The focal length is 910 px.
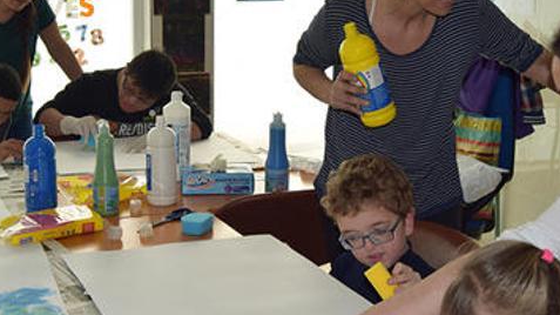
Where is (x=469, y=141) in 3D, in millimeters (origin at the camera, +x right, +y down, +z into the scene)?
(641, -54, 3135)

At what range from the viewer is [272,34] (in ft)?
15.1

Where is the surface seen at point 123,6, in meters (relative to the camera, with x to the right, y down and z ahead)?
(-0.74, -0.72, 4.33)

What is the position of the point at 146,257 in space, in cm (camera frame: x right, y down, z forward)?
(-29, 22, 200)

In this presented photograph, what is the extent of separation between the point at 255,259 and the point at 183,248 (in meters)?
0.18

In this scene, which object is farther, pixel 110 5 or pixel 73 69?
pixel 110 5

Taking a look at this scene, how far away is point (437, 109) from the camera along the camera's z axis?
7.38 feet

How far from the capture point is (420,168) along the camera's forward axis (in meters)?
2.26

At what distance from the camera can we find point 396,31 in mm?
2231

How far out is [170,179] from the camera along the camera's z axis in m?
2.42

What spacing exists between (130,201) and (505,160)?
52.9 inches

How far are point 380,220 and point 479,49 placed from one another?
58cm

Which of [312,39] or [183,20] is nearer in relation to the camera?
[312,39]

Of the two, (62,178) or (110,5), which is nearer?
(62,178)

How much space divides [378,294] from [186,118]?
937 mm

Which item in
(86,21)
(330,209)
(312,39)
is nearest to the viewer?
(330,209)

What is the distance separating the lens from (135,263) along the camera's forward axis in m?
1.96

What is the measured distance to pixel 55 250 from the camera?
2.03m

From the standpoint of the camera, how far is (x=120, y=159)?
113 inches

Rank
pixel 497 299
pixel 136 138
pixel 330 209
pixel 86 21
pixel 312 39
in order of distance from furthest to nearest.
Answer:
pixel 86 21
pixel 136 138
pixel 312 39
pixel 330 209
pixel 497 299

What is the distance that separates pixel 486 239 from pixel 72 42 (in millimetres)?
2129

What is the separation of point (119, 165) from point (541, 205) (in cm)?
206

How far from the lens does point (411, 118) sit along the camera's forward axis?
2239 millimetres
